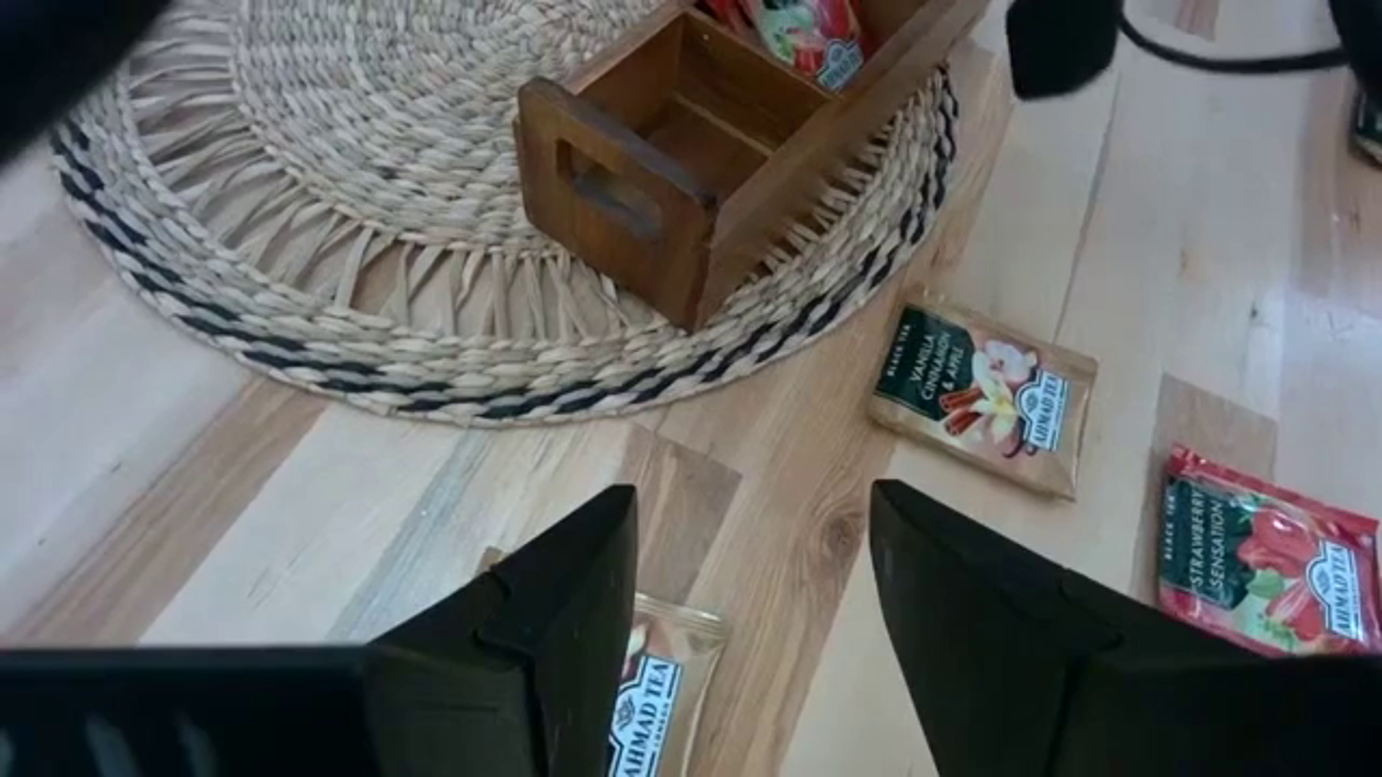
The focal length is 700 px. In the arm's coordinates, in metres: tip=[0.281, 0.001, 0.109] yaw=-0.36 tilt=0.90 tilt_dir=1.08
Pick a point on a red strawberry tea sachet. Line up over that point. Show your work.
Red strawberry tea sachet: pixel (1268, 557)
Spot straight below the gripper: (672, 652)
Gap right in the image ≈ 0.201 m
Gap up in the image ≈ 0.034 m
Image right, in the arm's axes = (cos(yaw), sin(yaw)) = (cos(-0.36), sin(-0.36)) = (0.936, -0.352)
Image up, in the arm's axes = (-sin(yaw), cos(yaw)) = (0.352, 0.936)
Move = gap right × image right + gap up × image up = 0.201 × (0.936, -0.352) + 0.034 × (0.352, 0.936) = (0.200, -0.039) m
Goal = tip + move = (0.281, 0.001) + (0.200, -0.039) = (0.481, -0.038) m
Length of the move = √(0.200² + (-0.039)²) = 0.204 m
Lined up before moving (within 0.02 m)? 0.204 ≥ 0.02, so no
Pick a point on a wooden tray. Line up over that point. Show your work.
Wooden tray: pixel (679, 126)
Spot straight below the gripper: (672, 652)
Gap right in the image ≈ -0.005 m
Gap up in the image ≈ 0.194 m
Image right, in the arm's axes = (cos(yaw), sin(yaw)) = (cos(-0.36), sin(-0.36)) = (0.936, -0.352)
Image up, in the arm's axes = (-sin(yaw), cos(yaw)) = (0.352, 0.936)
Move = gap right × image right + gap up × image up = -0.005 × (0.936, -0.352) + 0.194 × (0.352, 0.936) = (0.064, 0.183) m
Goal = tip + move = (0.281, 0.001) + (0.064, 0.183) = (0.345, 0.184) m
Length of the move = √(0.064² + 0.183²) = 0.194 m
Lined up before moving (within 0.02 m)? 0.194 ≥ 0.02, so no
